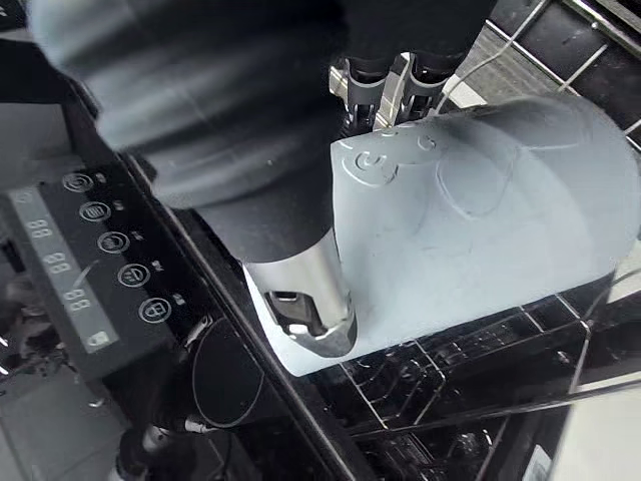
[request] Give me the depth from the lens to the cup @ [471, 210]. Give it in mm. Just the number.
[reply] 95
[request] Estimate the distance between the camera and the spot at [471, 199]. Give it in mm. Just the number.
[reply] 95
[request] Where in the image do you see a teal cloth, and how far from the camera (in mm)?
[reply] not in the image
